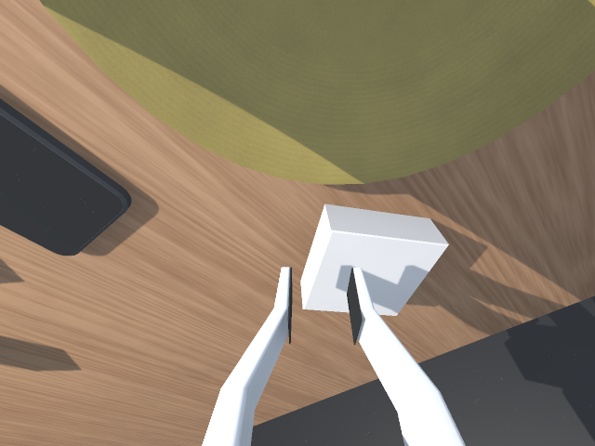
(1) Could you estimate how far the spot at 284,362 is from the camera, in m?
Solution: 0.303m.
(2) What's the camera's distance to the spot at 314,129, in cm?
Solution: 12.9cm.
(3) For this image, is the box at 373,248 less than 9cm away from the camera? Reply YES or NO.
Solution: NO.
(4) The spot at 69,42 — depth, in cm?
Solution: 11.3cm.
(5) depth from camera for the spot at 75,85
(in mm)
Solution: 123mm.
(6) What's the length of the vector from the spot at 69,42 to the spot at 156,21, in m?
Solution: 0.044m.
